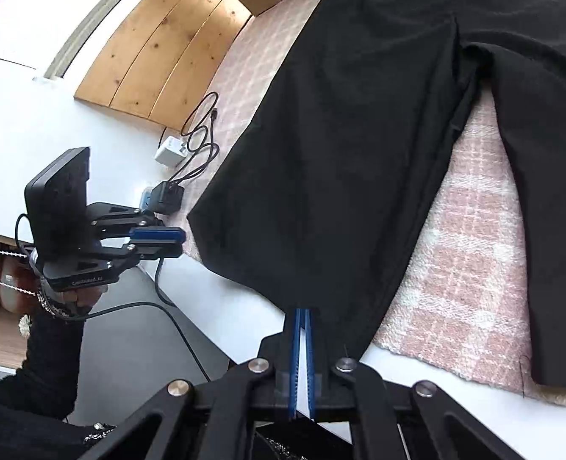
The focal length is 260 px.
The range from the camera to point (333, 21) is 23.0 centimeters.
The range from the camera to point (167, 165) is 46.1 centimeters.
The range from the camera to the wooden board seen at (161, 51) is 41.2 centimeters.
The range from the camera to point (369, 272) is 16.6 centimeters.
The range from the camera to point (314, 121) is 22.0 centimeters.
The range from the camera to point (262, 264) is 23.3 centimeters.
